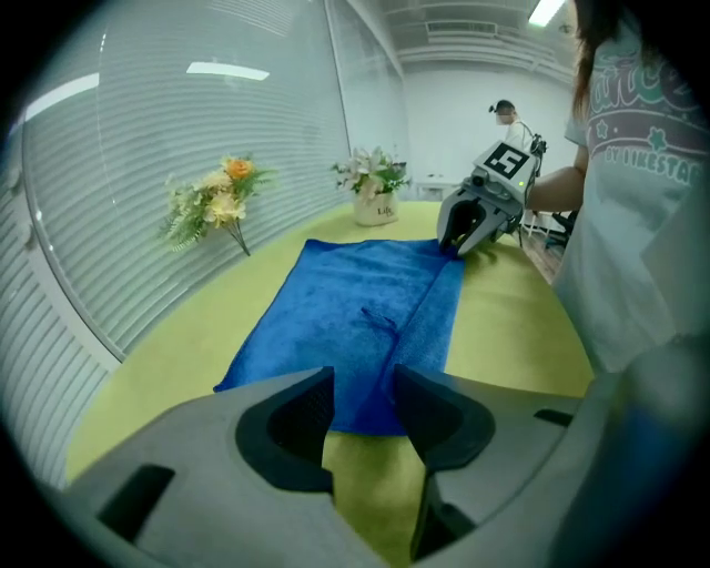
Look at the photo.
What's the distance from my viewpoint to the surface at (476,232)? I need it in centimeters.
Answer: 20.6 cm.
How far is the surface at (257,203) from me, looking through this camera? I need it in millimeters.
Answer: 390 mm.
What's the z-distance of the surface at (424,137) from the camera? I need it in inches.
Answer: 72.3 in.
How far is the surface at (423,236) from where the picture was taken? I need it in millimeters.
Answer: 325 mm.
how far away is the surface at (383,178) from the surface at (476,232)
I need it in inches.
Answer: 9.4 in.
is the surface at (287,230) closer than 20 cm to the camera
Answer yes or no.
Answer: No.
